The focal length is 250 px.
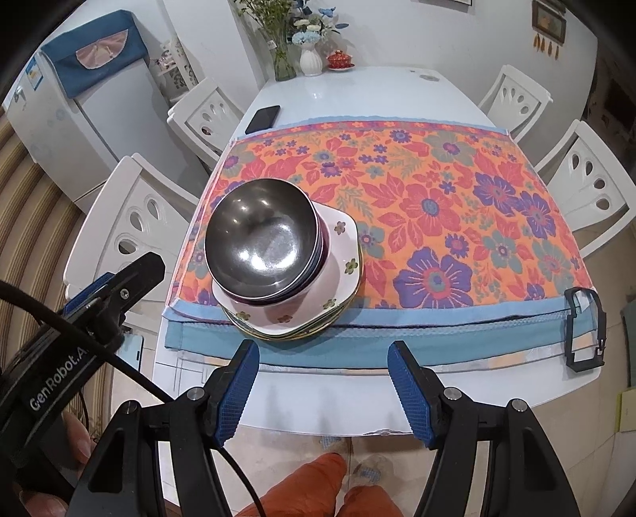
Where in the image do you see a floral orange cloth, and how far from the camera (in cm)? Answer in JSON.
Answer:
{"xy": [437, 207], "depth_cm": 35.3}

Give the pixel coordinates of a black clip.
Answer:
[584,330]

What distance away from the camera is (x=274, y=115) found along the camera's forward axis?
0.58 meters

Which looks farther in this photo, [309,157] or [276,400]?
[309,157]

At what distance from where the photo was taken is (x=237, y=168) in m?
0.48

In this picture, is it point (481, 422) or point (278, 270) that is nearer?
point (481, 422)

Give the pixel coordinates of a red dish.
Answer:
[340, 60]

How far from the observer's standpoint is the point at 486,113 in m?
0.70

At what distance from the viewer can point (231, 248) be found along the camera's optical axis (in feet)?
0.77

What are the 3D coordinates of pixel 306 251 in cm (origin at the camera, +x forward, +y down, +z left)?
(21.5, -2.7, 1.2)

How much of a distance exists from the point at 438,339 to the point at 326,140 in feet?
1.46

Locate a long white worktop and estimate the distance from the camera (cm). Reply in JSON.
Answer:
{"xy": [357, 92], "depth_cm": 61.4}

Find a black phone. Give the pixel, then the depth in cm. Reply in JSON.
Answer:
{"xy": [262, 118], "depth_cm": 58.3}

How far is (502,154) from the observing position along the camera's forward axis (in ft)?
1.29

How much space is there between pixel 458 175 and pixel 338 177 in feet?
0.77

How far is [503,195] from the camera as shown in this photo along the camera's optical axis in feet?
1.13

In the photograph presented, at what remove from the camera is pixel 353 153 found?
439 millimetres

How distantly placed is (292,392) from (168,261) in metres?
0.40

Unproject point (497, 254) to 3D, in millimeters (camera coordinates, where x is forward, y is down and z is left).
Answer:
(300, -42, -271)

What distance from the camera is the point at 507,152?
1.303ft

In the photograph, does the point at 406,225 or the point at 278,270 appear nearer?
the point at 278,270

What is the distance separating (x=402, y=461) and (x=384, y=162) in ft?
3.43
